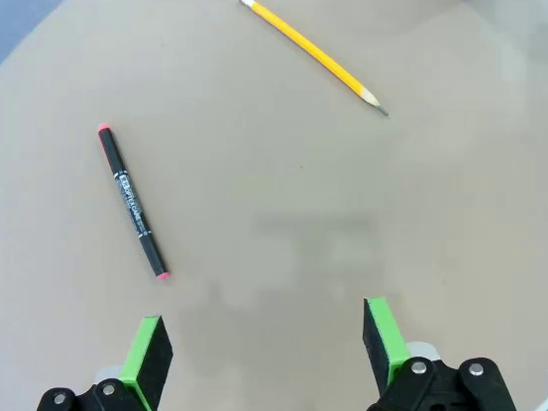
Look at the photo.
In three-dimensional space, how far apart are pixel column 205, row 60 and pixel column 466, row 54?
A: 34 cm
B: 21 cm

B

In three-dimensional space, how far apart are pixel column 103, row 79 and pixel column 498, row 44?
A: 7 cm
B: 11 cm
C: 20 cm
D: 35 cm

D

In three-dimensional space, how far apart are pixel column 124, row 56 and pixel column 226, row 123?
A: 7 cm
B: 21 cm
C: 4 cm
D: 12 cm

D

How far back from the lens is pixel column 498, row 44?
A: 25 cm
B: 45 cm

A

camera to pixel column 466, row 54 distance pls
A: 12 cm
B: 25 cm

B

